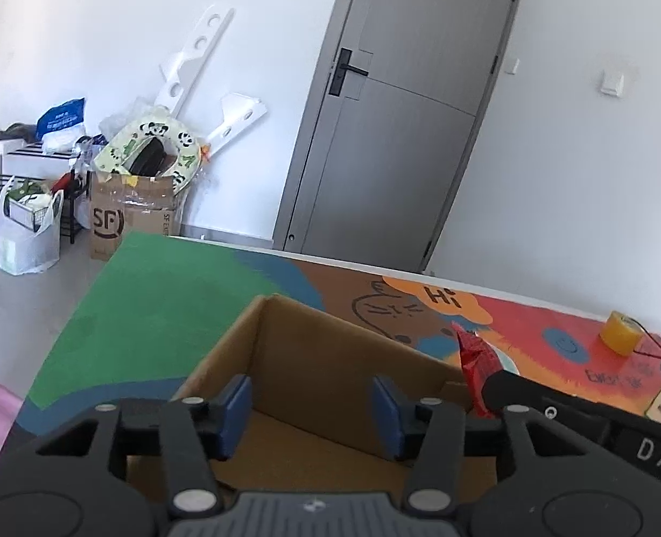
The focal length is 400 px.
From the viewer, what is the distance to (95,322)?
12.09 inches

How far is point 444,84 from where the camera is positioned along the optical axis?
1.748 m

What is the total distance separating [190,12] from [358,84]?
2.728ft

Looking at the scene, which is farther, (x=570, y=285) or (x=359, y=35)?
(x=359, y=35)

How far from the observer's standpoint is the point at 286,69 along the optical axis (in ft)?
5.309

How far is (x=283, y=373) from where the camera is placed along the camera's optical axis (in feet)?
0.837

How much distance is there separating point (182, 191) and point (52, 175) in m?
0.706

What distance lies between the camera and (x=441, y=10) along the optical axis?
156.4cm

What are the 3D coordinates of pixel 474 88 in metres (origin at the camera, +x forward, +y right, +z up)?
(1.771, 0.721, 0.901)

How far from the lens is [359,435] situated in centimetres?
25.6

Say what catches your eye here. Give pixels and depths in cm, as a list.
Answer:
- colourful mat [145,305]: 35.3 cm
- open cardboard box [317,391]: 25.3 cm
- red snack packet [476,365]: 17.3 cm

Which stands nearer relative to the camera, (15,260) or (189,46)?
(15,260)

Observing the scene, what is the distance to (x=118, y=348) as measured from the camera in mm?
292

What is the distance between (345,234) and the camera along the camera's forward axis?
2.063 m

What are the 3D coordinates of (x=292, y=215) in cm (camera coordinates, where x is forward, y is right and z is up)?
(196.3, -18.8, 26.2)

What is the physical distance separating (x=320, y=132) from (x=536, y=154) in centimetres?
96.1

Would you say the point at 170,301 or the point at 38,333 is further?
the point at 38,333

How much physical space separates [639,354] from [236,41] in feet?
5.844
